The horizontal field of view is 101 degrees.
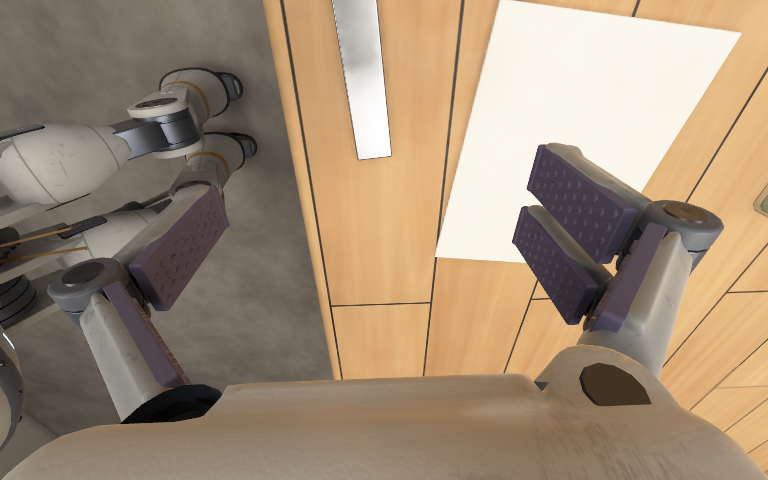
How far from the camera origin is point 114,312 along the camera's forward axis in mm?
71

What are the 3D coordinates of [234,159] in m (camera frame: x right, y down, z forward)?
(-0.423, -0.228, 0.908)

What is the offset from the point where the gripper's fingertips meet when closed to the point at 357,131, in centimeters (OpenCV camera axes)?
(-1.8, -7.2, 13.0)

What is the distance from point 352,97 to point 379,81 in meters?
0.02

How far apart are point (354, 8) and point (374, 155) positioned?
0.10 m

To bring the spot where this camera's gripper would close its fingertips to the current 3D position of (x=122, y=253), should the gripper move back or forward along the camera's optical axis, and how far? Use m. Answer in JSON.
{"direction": "back", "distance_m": 0.041}

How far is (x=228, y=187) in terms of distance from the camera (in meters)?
1.09

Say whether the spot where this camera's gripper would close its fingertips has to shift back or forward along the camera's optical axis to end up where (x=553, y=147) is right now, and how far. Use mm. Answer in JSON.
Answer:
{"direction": "back", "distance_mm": 18}

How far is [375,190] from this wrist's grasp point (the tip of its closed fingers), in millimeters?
167

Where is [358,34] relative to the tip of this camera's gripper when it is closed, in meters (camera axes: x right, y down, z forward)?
(-0.014, -0.126, 0.091)

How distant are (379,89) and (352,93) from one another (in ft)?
0.07

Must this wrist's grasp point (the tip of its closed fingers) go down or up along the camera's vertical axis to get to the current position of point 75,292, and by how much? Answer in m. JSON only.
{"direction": "down", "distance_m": 0.028}

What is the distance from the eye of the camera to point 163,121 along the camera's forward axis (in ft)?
1.82

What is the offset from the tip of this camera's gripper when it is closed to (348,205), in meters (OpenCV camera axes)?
(-0.030, -0.017, 0.173)

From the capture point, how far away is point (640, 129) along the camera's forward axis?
266 mm

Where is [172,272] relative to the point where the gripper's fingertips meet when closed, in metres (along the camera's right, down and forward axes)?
(-0.059, 0.025, -0.034)

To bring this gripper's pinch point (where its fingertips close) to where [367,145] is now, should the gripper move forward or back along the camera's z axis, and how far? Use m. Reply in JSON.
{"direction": "forward", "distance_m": 0.137}

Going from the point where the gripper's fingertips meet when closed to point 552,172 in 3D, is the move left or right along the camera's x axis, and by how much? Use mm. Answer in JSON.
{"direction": "right", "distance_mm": 61}

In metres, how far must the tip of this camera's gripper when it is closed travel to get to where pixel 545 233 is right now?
0.07

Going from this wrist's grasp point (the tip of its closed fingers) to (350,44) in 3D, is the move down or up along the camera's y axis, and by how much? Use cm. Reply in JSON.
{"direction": "up", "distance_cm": 12.1}
